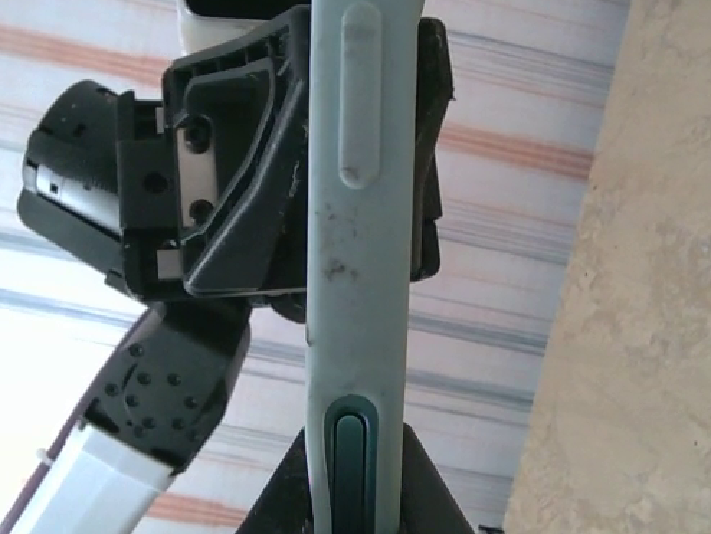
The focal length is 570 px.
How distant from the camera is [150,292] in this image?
0.170 metres

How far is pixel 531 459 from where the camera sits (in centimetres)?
62.3

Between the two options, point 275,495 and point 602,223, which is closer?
point 275,495

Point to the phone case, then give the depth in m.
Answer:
[353,207], 0.068 m

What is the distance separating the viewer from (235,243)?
0.150 metres

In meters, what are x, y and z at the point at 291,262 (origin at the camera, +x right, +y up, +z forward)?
(-0.018, 0.001, 0.161)

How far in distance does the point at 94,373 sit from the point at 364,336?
711mm

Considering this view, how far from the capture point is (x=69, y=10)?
25.01 inches

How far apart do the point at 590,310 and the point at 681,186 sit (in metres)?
0.153

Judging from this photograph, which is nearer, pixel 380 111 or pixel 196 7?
pixel 380 111

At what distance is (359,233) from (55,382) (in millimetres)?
738

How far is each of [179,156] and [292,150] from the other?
0.166 feet

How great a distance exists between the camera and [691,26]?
477mm

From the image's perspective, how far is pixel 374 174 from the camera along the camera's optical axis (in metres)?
0.067

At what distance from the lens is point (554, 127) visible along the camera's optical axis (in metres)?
0.671

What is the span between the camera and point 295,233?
0.499ft

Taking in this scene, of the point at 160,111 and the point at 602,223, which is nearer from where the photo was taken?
the point at 160,111

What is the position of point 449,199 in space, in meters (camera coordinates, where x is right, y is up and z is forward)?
(0.113, 0.081, 0.679)
